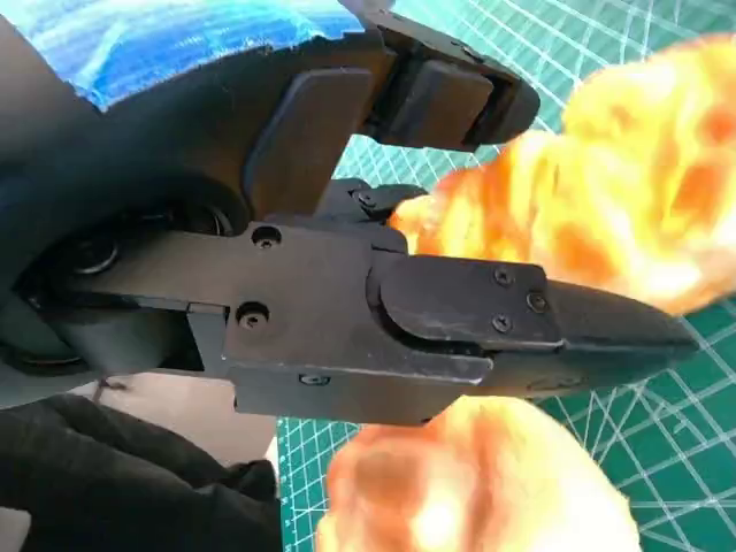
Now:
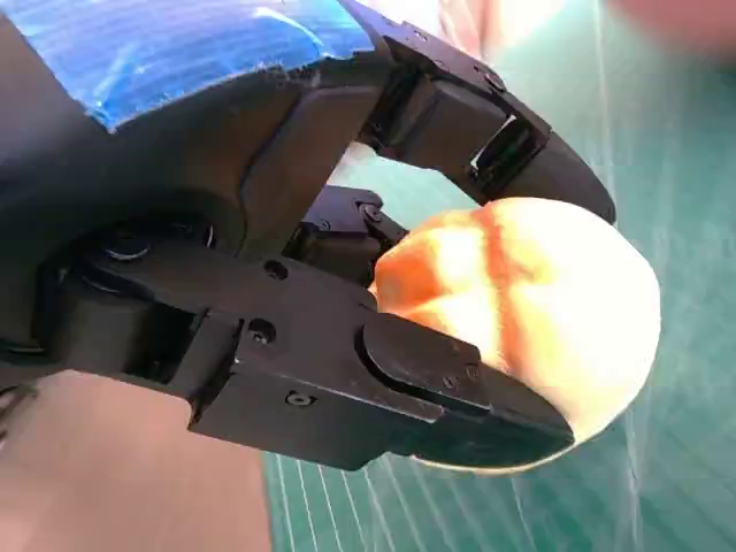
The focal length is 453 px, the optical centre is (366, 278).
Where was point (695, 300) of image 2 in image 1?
hidden
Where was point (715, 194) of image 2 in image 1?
out of view
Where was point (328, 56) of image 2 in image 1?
moved
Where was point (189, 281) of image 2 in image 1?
on the gripper
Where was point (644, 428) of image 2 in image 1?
[598, 437]
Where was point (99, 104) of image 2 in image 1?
moved
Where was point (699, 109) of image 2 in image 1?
out of view
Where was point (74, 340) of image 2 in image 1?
on the gripper
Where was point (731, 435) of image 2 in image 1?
[691, 469]
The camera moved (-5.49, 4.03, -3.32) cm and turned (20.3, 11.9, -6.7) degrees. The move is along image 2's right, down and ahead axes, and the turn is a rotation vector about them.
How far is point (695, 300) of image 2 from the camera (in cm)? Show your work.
Same point in image 1: hidden, so can't triangulate
Depth by eye ≈ 15.4 cm
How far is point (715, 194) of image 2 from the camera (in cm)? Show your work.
Same point in image 1: out of view, so can't triangulate
Depth by eye ≈ 17.9 cm
